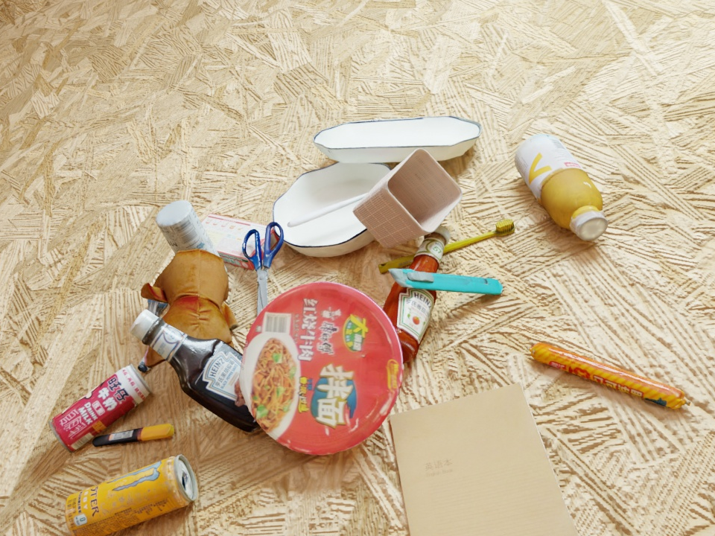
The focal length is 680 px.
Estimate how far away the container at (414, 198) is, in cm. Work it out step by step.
Edge pixels: (372, 236), (444, 170)
Real size ≈ 13.3 cm
Apparent size = √((444 − 372)² + (236 − 170)²) = 98 px
Distance from the camera = focal length × real size / apparent size = 680 × 13.3 / 98 = 92.3 cm
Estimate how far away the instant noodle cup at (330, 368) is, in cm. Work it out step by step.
Edge pixels: (321, 282), (321, 454)
Real size ≈ 19.9 cm
Apparent size = 454 − 282 = 172 px
Distance from the camera = focal length × real size / apparent size = 680 × 19.9 / 172 = 78.7 cm
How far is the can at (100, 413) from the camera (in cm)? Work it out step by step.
Edge pixels: (57, 438), (142, 376)
Real size ≈ 14.3 cm
Apparent size = √((142 − 57)² + (438 − 376)²) = 105 px
Distance from the camera = focal length × real size / apparent size = 680 × 14.3 / 105 = 92.6 cm
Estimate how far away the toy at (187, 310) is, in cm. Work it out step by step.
Edge pixels: (218, 257), (141, 365)
Real size ≈ 18.3 cm
Apparent size = √((218 − 141)² + (365 − 257)²) = 133 px
Distance from the camera = focal length × real size / apparent size = 680 × 18.3 / 133 = 93.6 cm
